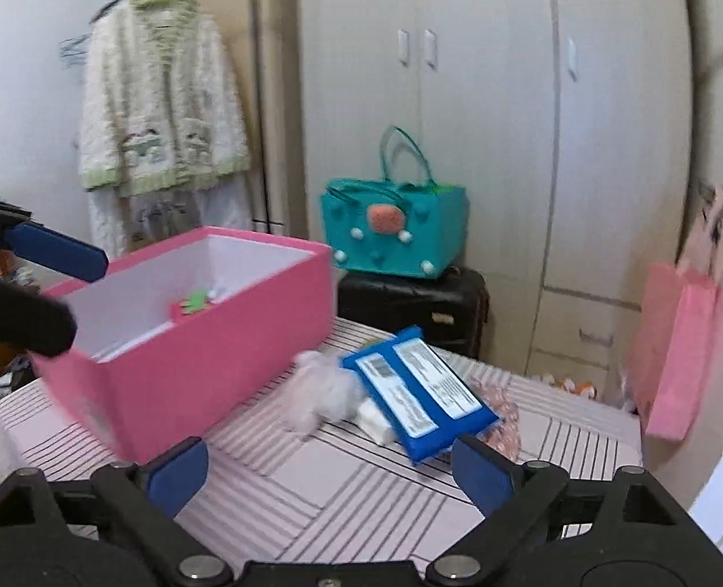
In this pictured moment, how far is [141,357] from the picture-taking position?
0.892 ft

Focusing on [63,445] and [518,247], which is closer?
[63,445]

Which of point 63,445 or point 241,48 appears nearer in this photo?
point 63,445

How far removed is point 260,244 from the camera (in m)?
0.517

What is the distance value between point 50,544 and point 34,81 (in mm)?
1880

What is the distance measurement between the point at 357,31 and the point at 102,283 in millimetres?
972

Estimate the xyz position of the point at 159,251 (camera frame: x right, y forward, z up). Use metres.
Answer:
(-0.249, 0.496, 0.058)

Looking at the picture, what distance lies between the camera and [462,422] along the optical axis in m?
0.315

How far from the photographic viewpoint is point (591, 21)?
77.3cm

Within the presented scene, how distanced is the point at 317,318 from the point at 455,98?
2.614 feet

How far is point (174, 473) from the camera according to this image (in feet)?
0.318

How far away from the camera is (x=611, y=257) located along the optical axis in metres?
0.962

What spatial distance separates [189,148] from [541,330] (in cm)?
116.9

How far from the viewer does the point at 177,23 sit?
3.546ft

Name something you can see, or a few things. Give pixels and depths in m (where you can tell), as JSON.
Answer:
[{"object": "blue packet", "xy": [417, 392], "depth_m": 0.338}, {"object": "teal handbag", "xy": [394, 227], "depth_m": 0.970}, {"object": "pink-patterned wrapper", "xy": [498, 412]}, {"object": "white tissue pack", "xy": [377, 424], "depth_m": 0.339}, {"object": "crumpled clear bag", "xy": [322, 392]}, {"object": "striped table", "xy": [333, 499], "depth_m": 0.283}]

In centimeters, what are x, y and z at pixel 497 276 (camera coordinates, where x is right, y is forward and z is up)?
(36.3, 111.7, 5.2)

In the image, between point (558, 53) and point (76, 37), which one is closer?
point (558, 53)

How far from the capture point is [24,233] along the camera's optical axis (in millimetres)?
161
